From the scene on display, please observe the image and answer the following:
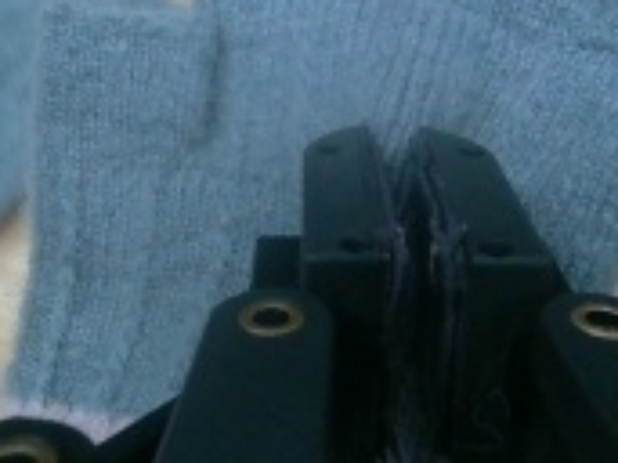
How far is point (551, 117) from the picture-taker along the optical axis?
101 mm

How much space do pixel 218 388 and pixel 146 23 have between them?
0.057 meters

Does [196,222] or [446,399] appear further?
[196,222]

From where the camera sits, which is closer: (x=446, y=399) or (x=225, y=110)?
(x=446, y=399)

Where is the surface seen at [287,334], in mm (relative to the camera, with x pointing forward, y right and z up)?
(69, -2, -9)

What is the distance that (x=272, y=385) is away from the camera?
0.063m

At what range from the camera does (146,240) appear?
11.0cm

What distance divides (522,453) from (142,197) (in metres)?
0.059

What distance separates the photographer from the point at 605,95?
0.100 metres

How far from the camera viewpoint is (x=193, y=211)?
4.22 inches

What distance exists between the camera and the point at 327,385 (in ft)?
0.208

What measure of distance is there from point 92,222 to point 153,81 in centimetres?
2.2

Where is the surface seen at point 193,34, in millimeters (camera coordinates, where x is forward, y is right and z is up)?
(103, -15, 26)

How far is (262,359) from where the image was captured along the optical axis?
2.60 inches

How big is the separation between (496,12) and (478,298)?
0.045 meters

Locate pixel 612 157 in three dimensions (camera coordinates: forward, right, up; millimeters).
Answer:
(100, 39, 10)

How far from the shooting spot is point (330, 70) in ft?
0.344

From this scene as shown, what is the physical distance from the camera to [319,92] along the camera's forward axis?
4.11 inches

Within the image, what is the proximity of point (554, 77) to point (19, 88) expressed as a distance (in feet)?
0.580
